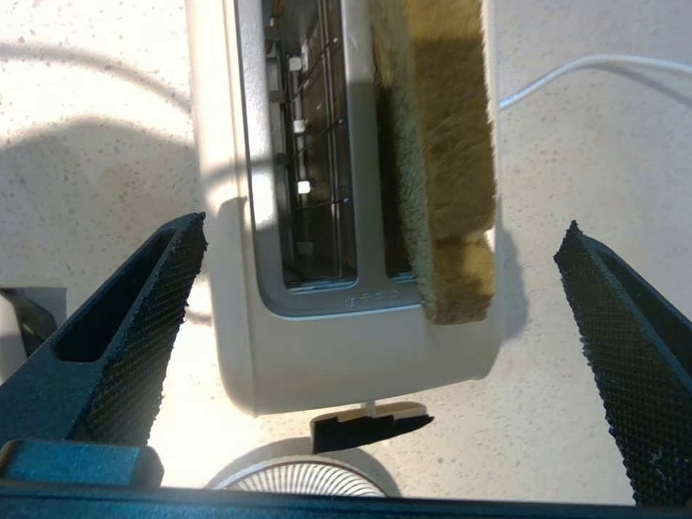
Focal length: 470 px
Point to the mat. No mat in view.
What's the camera depth reading for the pale cream two-slot toaster located at (251, 347) (cm)? A rough figure will do. 17
Give me the range from the camera to point (301, 285). I need it in cm. A rough figure will do. 19
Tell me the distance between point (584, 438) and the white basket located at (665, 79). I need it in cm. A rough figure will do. Not found.
